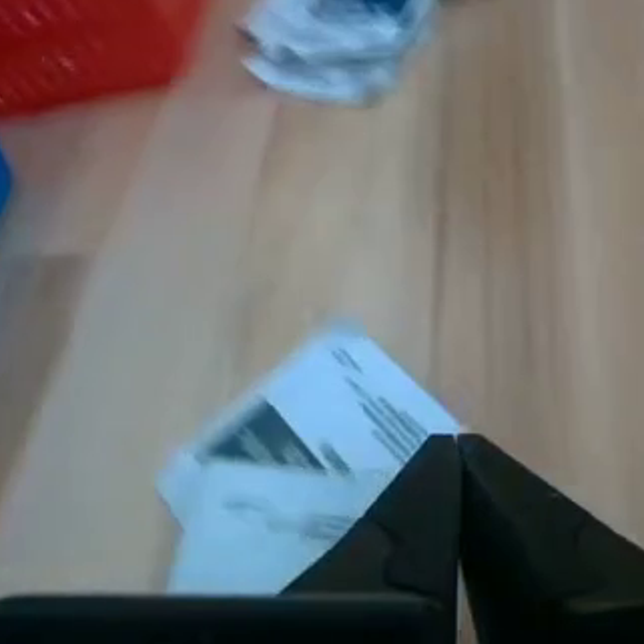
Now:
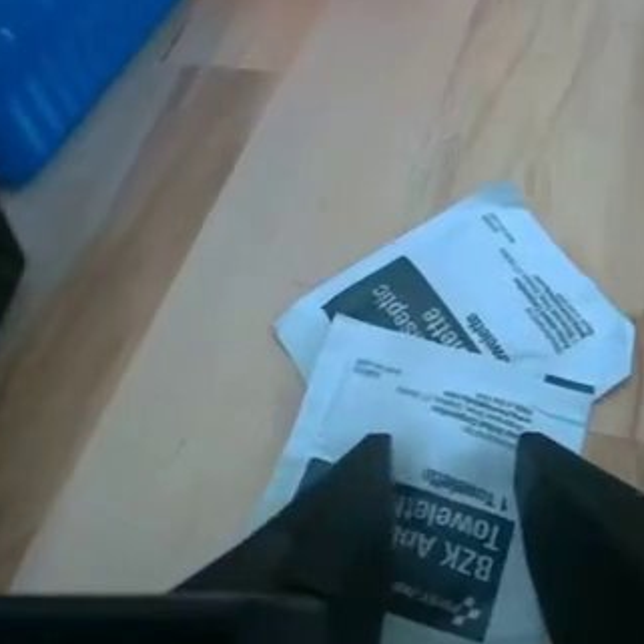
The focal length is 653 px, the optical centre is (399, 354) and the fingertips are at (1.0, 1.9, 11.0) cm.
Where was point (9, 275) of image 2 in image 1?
out of view
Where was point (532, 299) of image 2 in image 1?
[377, 421]
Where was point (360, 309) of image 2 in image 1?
[228, 451]
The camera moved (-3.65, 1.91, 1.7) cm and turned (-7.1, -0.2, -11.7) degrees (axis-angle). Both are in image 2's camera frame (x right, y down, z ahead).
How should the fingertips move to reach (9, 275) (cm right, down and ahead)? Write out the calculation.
Same point in image 1: out of view, so can't triangulate
Estimated depth ≈ 14.0 cm
Right of the camera = (x − centre x) × depth / focal length = (9 − 399) × 14.0 / 653 = -8.4 cm
Down from the camera = (y − centre y) × depth / focal length = (275 − 354) × 14.0 / 653 = -1.7 cm
From the fingertips = (right, down, depth) − fingertips = (-8.4, -1.7, 14.0) − (1.0, 1.9, 11.0) = (-9.4, -3.6, 3.0) cm
Between the fingers? no
